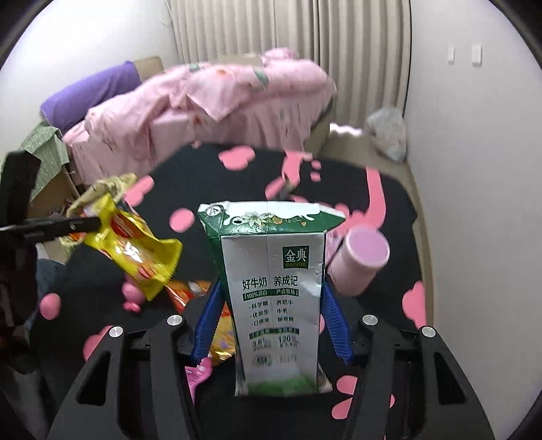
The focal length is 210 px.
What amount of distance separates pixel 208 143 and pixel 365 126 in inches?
76.48

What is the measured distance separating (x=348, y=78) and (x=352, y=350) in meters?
2.223

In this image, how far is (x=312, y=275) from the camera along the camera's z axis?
0.103m

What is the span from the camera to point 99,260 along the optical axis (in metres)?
0.235

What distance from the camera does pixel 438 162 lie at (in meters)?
0.818

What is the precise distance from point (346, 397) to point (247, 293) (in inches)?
6.30

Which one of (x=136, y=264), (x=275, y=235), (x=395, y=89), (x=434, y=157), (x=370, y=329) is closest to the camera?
(x=370, y=329)

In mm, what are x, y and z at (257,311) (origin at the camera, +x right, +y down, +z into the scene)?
(-7, 44, 104)

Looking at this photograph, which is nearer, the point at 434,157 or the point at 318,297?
the point at 318,297

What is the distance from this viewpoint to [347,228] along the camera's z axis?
0.960ft

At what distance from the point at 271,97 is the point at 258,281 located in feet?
1.891

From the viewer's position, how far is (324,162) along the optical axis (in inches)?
16.37

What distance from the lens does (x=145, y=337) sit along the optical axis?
0.218ft

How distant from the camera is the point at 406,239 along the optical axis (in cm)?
28.2

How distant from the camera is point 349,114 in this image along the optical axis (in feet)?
5.952

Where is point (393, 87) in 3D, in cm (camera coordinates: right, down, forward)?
(117.6, -134.7, 142.0)

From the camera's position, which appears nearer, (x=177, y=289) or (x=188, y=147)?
(x=177, y=289)
